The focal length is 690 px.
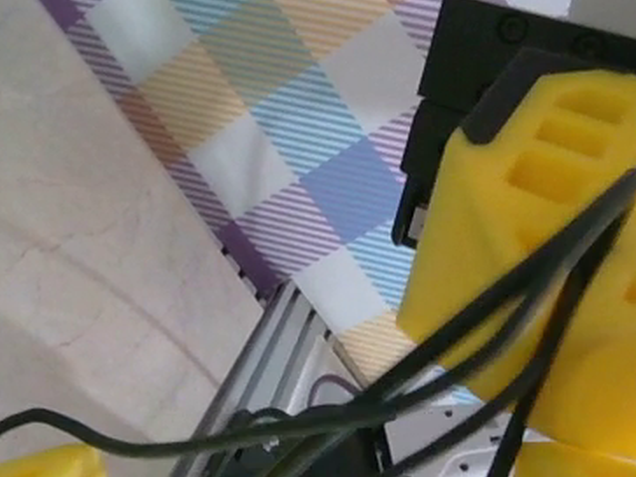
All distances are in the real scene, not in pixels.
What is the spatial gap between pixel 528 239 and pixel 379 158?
61.3cm

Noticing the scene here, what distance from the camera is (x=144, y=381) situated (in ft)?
1.646

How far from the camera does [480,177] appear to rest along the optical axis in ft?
0.312

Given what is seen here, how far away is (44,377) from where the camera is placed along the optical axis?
0.428m

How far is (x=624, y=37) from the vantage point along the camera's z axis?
0.135m

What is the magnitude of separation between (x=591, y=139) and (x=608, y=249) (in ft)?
0.080

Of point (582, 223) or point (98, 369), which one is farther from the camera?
point (98, 369)

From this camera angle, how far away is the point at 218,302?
0.628 meters

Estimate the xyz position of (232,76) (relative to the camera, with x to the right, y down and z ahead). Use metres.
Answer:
(-0.087, -0.163, 0.687)

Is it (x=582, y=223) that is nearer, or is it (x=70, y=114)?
(x=582, y=223)

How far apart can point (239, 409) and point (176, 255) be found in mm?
145

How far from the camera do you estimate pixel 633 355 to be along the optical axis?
0.078 meters

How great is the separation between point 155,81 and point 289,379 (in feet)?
1.091

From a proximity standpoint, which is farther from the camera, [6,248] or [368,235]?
[368,235]

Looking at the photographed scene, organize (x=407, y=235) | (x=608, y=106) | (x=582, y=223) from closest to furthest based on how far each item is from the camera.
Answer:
(x=582, y=223) < (x=608, y=106) < (x=407, y=235)

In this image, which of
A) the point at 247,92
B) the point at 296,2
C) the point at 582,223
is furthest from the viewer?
the point at 247,92

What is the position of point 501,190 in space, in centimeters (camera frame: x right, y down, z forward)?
(2.5, -0.7, 9.3)

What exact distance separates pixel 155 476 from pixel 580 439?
0.434m

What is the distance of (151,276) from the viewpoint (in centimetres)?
56.6

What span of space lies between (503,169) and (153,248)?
1.692ft

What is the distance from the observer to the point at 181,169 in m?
0.740

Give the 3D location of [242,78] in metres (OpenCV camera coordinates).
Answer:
(-0.076, -0.161, 0.686)

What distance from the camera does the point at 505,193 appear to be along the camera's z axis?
0.304 ft
